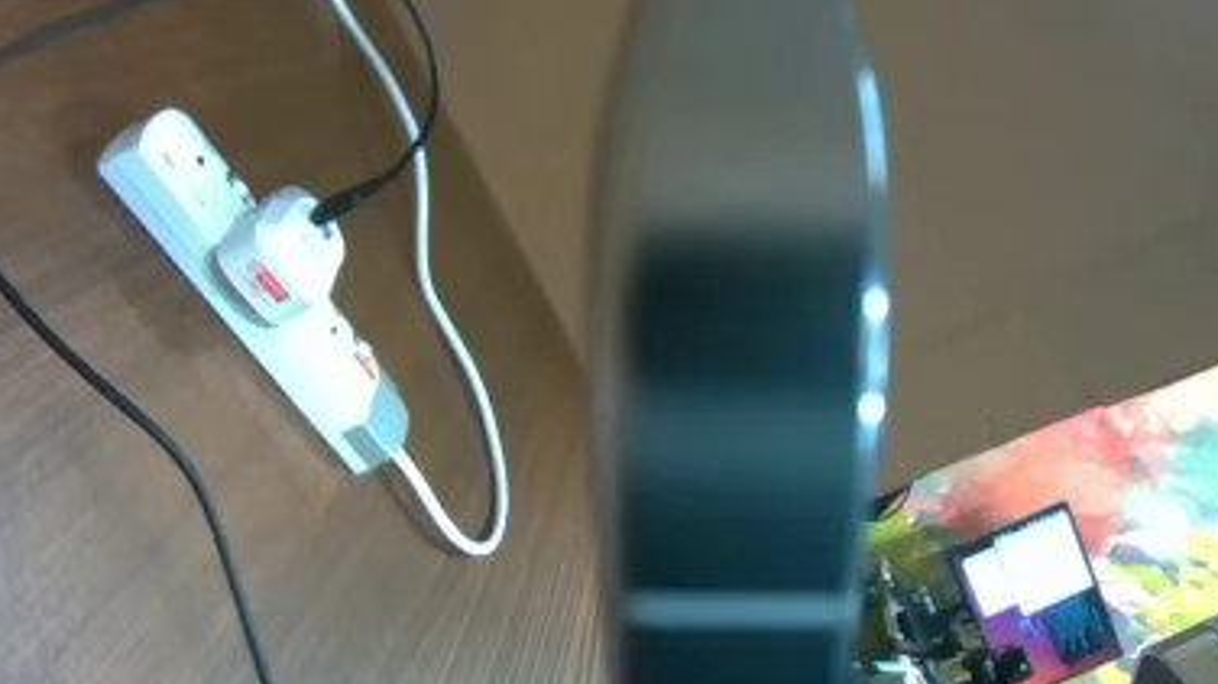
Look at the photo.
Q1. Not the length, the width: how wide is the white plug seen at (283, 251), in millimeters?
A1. 53 mm

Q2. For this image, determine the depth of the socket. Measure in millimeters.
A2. 475 mm

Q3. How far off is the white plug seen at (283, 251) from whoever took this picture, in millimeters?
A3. 483 mm

